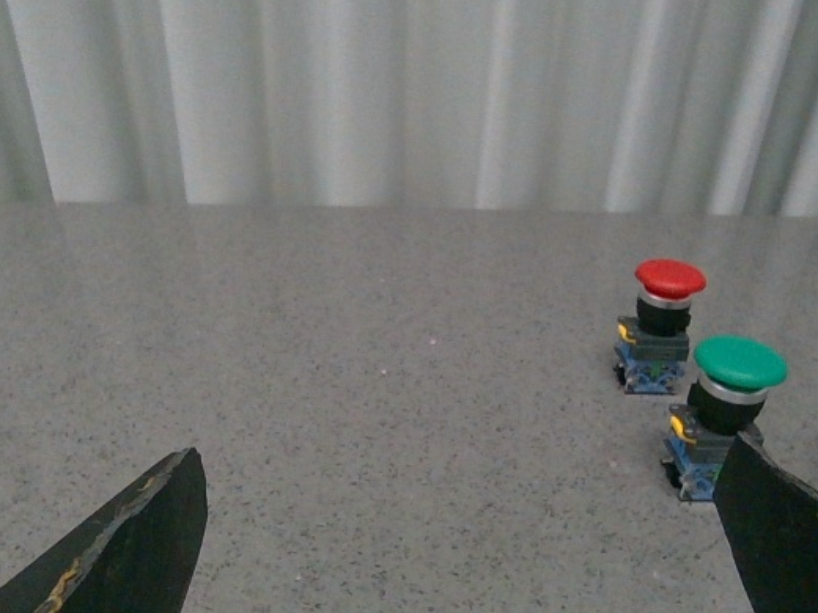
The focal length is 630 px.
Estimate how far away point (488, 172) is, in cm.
66.1
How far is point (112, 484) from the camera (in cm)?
30.7
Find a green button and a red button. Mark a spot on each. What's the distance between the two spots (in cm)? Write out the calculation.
Green button: pixel (738, 362), depth ≈ 27.9 cm
Red button: pixel (669, 278), depth ≈ 35.2 cm
Offset across the image ≈ 4.3 cm
Depth offset = 35.2 - 27.9 = 7.3 cm
Distance = √(offset across the image² + depth offset²) = √(4.3² + 7.3²) = 8.5 cm
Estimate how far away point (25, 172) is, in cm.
69.3
